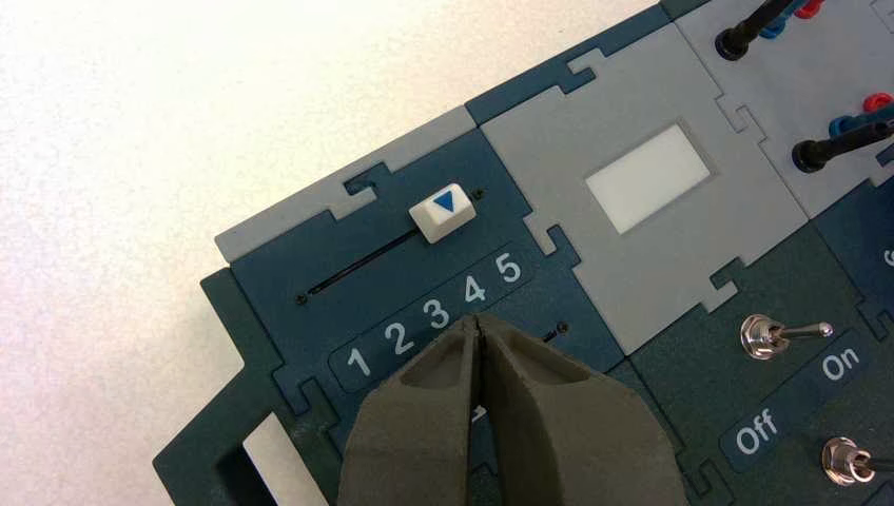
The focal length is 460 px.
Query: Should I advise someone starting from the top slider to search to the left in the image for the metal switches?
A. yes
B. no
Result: B
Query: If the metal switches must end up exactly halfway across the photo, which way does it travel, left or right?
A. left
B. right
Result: A
